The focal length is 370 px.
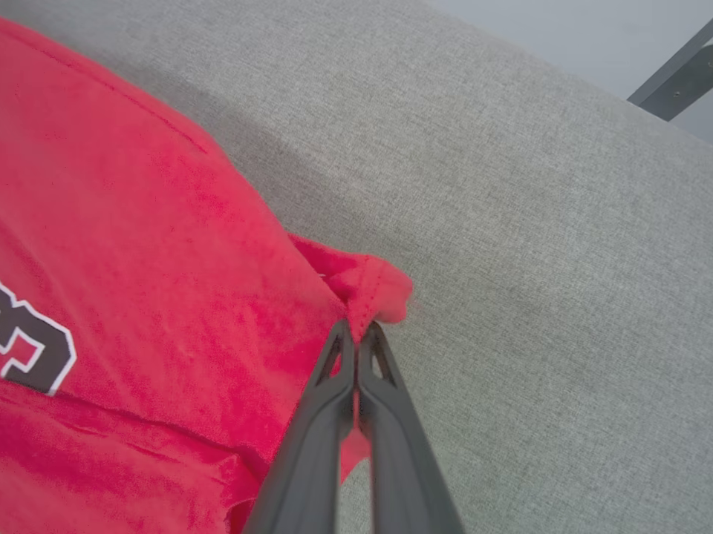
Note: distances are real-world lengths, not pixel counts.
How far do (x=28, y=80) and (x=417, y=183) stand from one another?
0.21 metres

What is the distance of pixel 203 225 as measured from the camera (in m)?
0.18

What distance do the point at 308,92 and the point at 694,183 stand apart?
0.773 ft

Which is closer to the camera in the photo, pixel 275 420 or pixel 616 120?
pixel 275 420

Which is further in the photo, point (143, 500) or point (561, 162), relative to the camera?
point (561, 162)

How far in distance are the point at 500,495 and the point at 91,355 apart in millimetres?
208

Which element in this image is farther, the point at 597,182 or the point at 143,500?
the point at 597,182

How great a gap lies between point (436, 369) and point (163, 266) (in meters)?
0.14

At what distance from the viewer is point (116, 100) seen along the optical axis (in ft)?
0.59

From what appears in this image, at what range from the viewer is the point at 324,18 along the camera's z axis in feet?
0.74

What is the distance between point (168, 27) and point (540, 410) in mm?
303

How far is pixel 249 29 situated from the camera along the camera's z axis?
22.0 centimetres

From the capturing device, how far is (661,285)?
0.646ft

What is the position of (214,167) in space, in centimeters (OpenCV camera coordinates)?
(-6.9, -4.8, 17.6)

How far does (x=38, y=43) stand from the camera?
179mm

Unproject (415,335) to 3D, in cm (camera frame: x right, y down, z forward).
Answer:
(3.0, 3.5, 18.4)

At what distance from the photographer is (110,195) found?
0.18 m

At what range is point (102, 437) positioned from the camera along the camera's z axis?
16.3 centimetres

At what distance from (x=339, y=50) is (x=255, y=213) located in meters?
0.12

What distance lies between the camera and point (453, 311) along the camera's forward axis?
0.19 metres

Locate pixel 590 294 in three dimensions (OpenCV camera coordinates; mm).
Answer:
(125, 15, 194)
